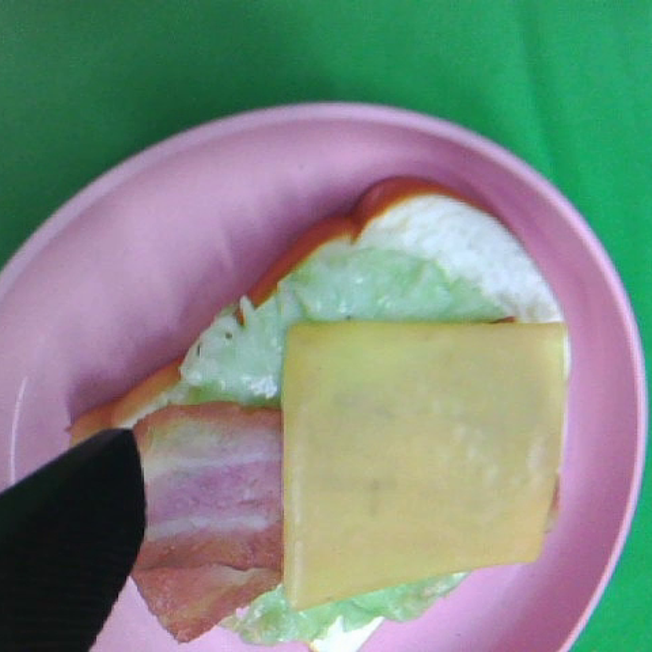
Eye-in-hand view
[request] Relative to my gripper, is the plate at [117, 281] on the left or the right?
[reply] left
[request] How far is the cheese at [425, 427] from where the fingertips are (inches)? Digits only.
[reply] 2.9
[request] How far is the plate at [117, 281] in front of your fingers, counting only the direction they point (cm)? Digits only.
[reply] 6.8
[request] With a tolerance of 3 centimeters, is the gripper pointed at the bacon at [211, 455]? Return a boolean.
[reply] False
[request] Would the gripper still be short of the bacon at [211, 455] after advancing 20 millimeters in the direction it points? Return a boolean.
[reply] True
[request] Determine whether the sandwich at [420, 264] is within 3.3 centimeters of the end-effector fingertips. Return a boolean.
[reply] False
